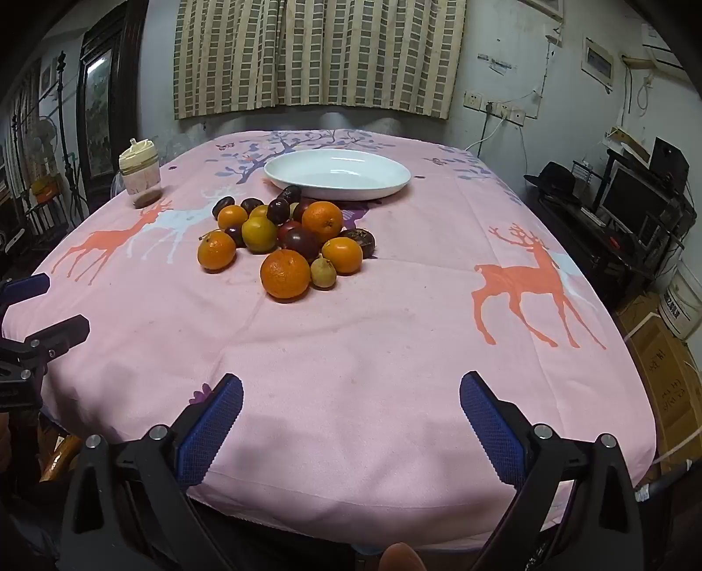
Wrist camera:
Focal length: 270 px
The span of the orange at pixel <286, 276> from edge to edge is 4.3 cm.
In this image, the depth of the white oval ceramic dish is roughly 47.5 cm.
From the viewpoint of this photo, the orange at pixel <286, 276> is 21.5 cm away.
